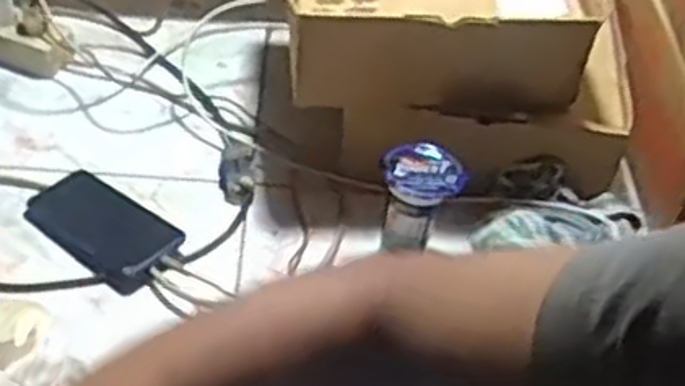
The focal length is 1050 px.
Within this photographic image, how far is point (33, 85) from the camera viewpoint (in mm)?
1117

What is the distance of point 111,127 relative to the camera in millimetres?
1068

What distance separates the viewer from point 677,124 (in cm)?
92.1

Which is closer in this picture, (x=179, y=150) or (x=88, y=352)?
(x=88, y=352)

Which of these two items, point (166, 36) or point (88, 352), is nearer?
point (88, 352)

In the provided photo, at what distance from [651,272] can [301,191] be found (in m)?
0.690

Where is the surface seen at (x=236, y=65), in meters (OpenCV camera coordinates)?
(-0.118, -0.141, 1.161)

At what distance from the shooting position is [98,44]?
118.8 centimetres

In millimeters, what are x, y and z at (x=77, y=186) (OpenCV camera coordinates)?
(-253, -6, 981)

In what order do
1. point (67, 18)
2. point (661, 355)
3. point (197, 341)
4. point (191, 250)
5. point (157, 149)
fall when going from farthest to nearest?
point (67, 18), point (157, 149), point (191, 250), point (197, 341), point (661, 355)

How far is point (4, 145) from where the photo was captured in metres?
1.038

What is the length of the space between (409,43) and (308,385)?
0.549 metres

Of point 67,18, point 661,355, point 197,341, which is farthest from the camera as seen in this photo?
point 67,18

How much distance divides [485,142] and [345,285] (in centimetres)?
57.4

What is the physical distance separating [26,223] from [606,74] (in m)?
0.569

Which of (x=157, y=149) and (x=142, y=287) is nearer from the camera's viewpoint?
(x=142, y=287)

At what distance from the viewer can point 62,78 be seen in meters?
1.112

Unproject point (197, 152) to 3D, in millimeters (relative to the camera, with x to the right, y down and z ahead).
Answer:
(-146, -41, 1048)

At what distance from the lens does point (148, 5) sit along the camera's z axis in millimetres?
1239

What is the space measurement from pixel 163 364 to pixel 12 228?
60.0 cm

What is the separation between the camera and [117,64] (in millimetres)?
1151

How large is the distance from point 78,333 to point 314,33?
0.326 metres

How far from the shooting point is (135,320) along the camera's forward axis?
2.899 feet
